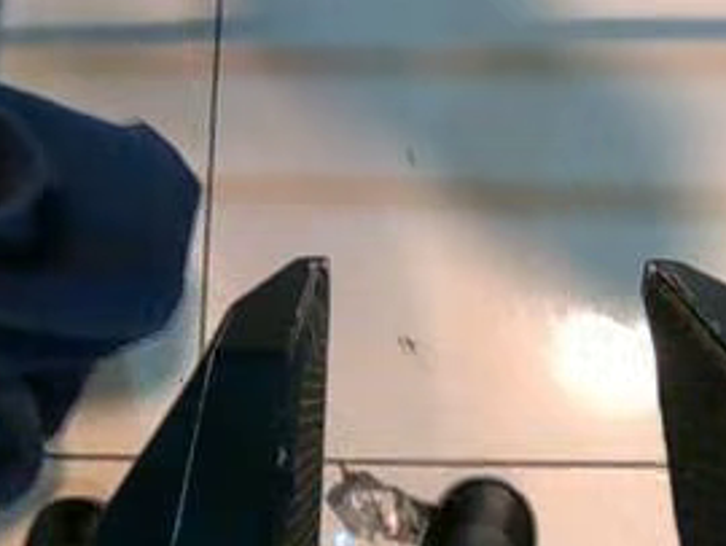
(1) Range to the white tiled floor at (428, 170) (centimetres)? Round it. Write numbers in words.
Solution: Seventy centimetres.
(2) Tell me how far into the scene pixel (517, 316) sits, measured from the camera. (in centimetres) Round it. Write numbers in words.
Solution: Sixty-eight centimetres.
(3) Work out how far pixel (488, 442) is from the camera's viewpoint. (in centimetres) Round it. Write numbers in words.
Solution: Sixty-eight centimetres.
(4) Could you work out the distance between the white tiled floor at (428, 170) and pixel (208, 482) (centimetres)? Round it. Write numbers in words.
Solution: Sixty-three centimetres.
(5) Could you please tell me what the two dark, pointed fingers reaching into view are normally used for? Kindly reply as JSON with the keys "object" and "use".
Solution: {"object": "gripper fingers", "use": "grasping and holding objects"}
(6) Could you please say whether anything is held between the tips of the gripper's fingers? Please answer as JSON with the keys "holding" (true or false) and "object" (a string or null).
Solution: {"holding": false, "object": null}
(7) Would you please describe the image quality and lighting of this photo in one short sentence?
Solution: The photo is rather blurry, with a bright glare reflecting off the shiny tiles on the right.
